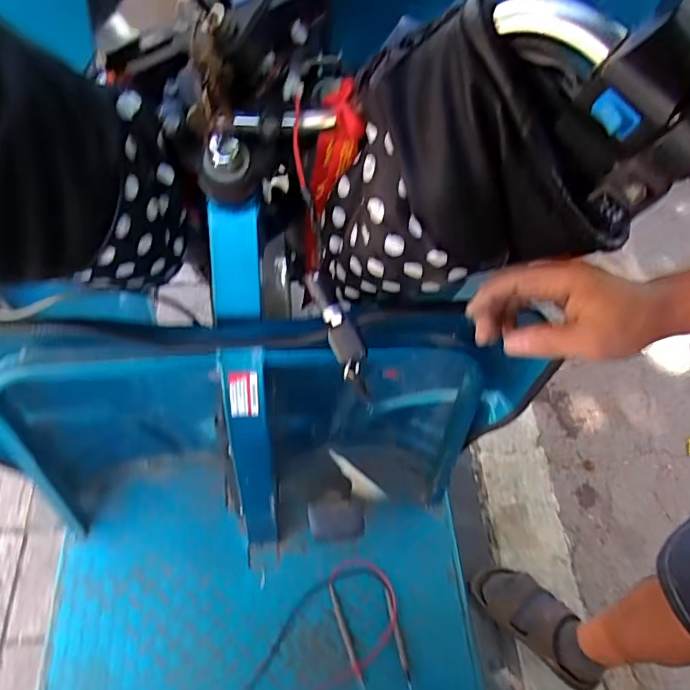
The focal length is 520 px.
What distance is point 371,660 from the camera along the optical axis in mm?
783

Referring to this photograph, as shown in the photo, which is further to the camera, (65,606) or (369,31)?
(65,606)

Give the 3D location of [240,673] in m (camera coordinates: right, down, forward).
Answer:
(-0.152, 0.480, 0.758)

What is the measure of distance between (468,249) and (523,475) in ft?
3.172

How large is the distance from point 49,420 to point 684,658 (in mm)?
941

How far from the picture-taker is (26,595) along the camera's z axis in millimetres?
1021

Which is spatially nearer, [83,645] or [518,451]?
[83,645]

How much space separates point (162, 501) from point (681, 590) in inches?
29.62

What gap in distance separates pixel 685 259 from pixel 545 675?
94.9 cm

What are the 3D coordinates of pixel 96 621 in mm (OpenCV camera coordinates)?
(-380, 422, 793)

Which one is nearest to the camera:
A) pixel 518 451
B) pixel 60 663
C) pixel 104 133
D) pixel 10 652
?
pixel 104 133

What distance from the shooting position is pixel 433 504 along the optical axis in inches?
35.09

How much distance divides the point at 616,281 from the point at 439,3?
1.153 feet

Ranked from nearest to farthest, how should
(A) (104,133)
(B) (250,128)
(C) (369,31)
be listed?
(A) (104,133), (B) (250,128), (C) (369,31)

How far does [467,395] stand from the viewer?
71.9 cm

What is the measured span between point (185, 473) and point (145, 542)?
0.423ft

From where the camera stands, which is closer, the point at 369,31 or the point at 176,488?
the point at 369,31

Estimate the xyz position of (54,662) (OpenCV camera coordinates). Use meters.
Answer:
(-0.427, 0.467, 0.763)

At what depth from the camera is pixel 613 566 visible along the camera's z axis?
1.135 m

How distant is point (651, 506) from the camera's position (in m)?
1.194

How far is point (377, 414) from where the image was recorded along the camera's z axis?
83.3 centimetres

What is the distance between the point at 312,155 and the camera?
506mm

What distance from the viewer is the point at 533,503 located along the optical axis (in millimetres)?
1194
